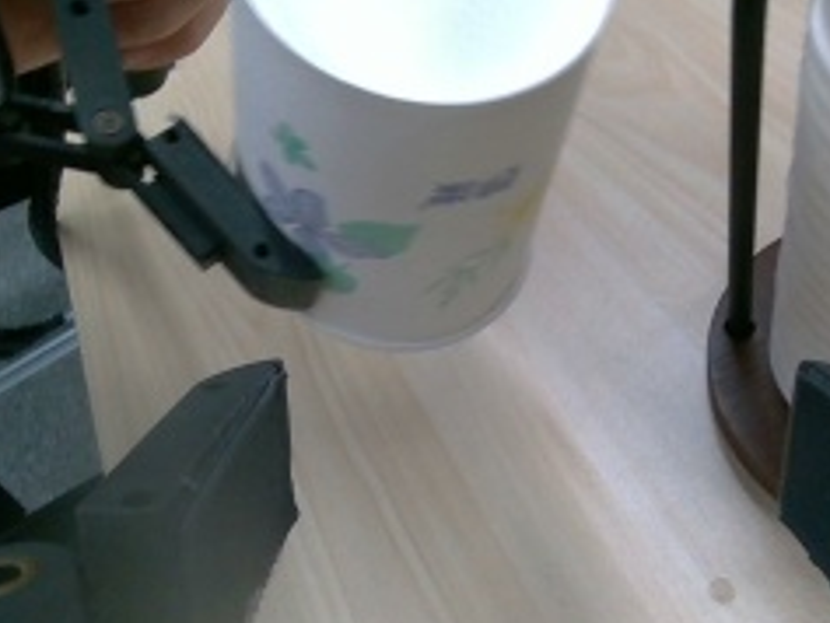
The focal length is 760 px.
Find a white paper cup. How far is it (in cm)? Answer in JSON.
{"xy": [415, 40], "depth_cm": 10.3}
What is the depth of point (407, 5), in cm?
10.4
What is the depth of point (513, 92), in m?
0.102
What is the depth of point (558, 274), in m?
0.261
